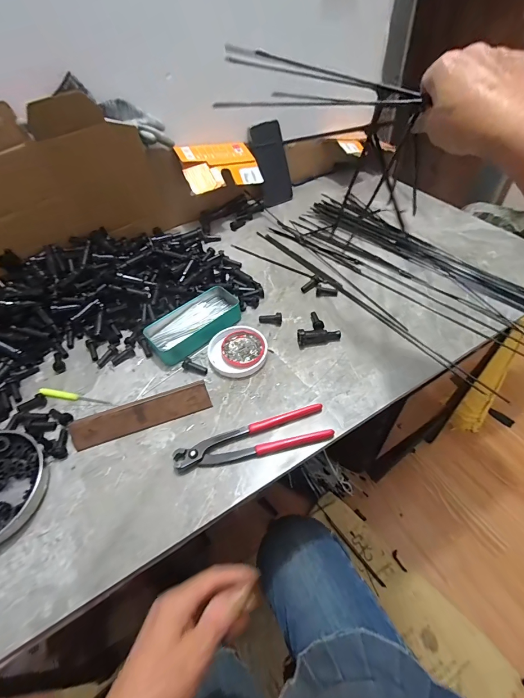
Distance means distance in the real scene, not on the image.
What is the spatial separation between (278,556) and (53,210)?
85.6 centimetres

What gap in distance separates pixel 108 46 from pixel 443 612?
176.4 centimetres

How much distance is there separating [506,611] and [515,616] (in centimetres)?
2.1

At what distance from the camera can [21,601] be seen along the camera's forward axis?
351 millimetres

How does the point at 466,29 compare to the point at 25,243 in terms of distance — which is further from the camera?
the point at 466,29

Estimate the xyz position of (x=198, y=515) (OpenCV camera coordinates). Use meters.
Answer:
(-0.072, 0.188, 0.388)

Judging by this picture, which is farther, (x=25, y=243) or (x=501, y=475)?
(x=501, y=475)

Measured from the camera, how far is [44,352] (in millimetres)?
561

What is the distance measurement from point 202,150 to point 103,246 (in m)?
0.287

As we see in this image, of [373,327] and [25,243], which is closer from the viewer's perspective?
[373,327]

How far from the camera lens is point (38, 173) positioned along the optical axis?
74.2cm

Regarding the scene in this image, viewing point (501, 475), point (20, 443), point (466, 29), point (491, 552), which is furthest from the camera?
point (466, 29)

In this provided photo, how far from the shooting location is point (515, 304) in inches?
22.38

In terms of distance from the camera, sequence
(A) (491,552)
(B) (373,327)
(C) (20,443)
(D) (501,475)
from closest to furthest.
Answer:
(C) (20,443)
(B) (373,327)
(A) (491,552)
(D) (501,475)

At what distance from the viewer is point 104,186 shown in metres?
0.851

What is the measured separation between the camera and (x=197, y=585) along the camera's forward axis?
0.296 metres

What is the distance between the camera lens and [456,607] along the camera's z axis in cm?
95.9

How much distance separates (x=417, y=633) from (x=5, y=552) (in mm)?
1036

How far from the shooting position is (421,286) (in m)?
0.617

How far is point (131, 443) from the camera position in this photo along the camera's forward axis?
1.492 feet

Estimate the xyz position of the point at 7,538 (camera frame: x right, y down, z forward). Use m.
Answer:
(-0.282, 0.211, 0.382)

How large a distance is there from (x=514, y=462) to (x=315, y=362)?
113.7 cm

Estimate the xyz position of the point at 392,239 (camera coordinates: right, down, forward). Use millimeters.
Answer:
(266, -222, 700)
